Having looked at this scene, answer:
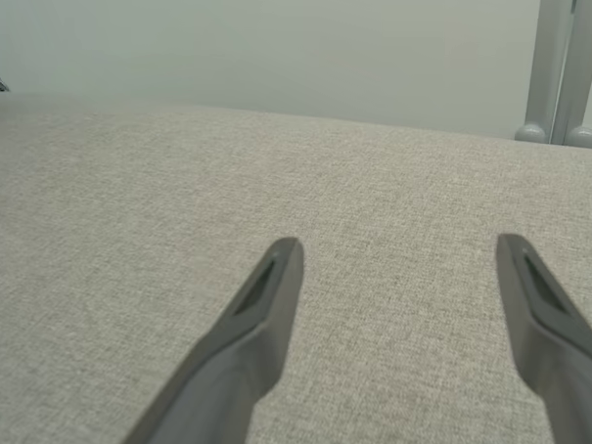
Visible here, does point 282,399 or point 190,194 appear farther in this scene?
point 190,194

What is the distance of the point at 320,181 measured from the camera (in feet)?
0.903

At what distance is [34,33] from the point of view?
0.904 meters

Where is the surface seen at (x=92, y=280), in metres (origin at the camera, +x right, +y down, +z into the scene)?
(-0.087, 0.025, 0.230)

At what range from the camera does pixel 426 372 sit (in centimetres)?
16.1

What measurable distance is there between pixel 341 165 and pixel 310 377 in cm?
15.4

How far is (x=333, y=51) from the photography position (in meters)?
0.659

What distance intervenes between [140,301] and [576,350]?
179 millimetres

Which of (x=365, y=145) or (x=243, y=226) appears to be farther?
(x=365, y=145)

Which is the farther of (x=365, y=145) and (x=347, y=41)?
(x=347, y=41)

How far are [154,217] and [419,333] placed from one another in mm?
155

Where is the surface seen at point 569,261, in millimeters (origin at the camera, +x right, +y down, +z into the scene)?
(117, 17, 192)

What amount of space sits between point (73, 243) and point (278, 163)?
0.382ft

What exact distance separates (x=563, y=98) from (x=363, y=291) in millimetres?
498

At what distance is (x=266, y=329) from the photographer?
0.283 feet

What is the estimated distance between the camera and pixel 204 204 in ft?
0.882

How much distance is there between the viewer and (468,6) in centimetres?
54.1

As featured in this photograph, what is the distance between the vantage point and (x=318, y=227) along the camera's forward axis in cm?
23.7

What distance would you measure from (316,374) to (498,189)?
0.480 feet

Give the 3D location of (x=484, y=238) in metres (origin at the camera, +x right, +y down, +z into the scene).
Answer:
(0.087, 0.008, 0.213)

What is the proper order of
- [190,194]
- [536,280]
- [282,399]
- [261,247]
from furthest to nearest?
[190,194]
[261,247]
[282,399]
[536,280]

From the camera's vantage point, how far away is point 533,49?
532mm

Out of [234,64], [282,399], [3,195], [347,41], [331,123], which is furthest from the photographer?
[234,64]
